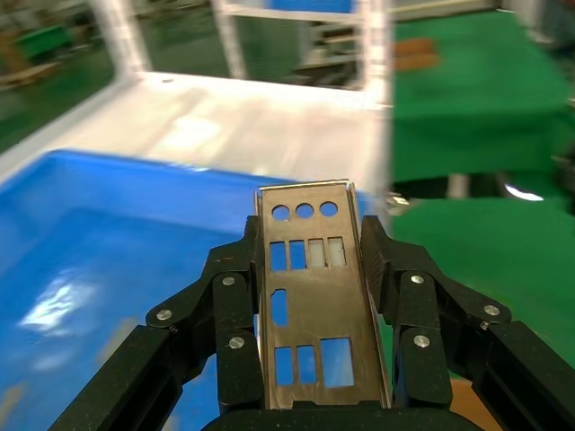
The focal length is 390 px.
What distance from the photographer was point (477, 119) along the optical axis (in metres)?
1.27

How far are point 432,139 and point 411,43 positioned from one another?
2.285ft

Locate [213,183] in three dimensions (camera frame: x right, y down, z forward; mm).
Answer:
(-79, -34, 417)

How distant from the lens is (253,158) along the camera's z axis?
22.68 inches

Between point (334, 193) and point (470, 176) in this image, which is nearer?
point (334, 193)

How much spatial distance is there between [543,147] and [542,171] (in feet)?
0.29

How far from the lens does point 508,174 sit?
1368 millimetres

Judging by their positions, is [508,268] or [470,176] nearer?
[508,268]

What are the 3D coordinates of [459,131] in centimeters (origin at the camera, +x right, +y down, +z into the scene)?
(57.4, -28.0, 130.7)

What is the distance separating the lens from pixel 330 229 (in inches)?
6.63

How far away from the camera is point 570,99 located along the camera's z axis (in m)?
1.19

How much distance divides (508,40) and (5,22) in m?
4.71

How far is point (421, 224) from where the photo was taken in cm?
82.4

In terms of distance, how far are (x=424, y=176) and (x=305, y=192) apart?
1.35 meters

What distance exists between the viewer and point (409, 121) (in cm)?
131.7

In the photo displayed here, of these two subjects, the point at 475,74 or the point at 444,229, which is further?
the point at 475,74

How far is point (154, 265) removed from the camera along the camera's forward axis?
16.86 inches
